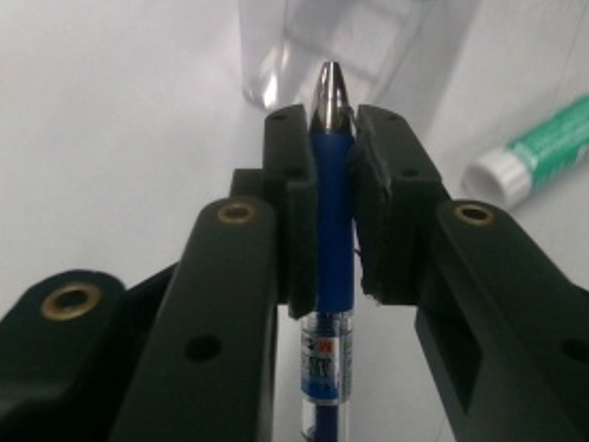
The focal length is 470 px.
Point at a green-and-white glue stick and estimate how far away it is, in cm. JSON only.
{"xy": [523, 163], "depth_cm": 19.3}
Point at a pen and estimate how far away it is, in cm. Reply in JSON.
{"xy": [327, 321], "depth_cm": 9.9}
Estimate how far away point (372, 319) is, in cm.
19.1
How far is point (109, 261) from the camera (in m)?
0.189
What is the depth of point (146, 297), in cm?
7.1
